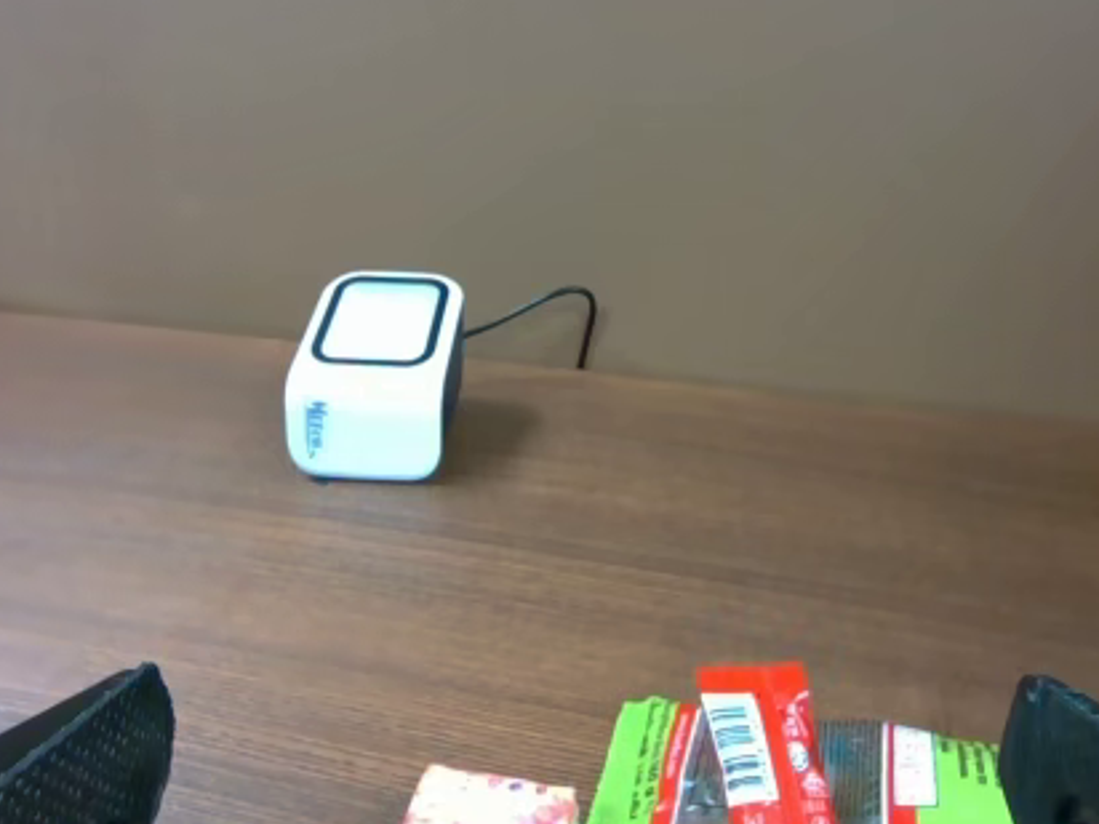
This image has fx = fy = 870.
How far should the jaws open to grab the scanner? Use metres.

About 0.096 metres.

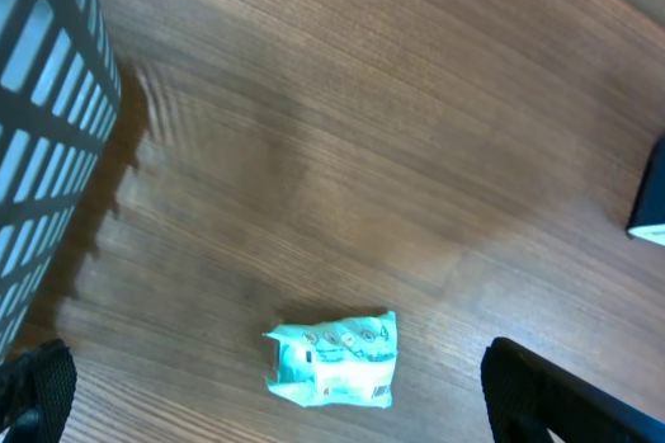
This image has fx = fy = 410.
How far should the jaws open to grab the teal packet? Use metres.

About 0.063 metres.

